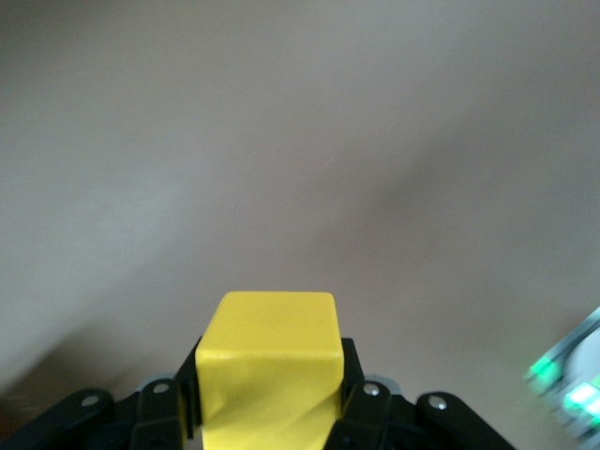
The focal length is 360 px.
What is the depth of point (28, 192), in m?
0.466
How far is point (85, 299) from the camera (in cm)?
49.4
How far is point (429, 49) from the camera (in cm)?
49.5
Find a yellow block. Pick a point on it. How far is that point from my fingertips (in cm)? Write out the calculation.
Where the fingertips would meet: at (278, 358), depth ≈ 16.4 cm
Yellow block: at (269, 353), depth ≈ 12.2 cm
Forward = object depth - fingertip depth = 12.2 - 16.4 = -4.2 cm
Right of the fingertips ≈ 0.0 cm
Down from the fingertips ≈ -1.7 cm
Distance = sqrt(forward^2 + right^2 + down^2) = sqrt((-4.2)^2 + 0.0^2 + (-1.7)^2) = 4.5 cm
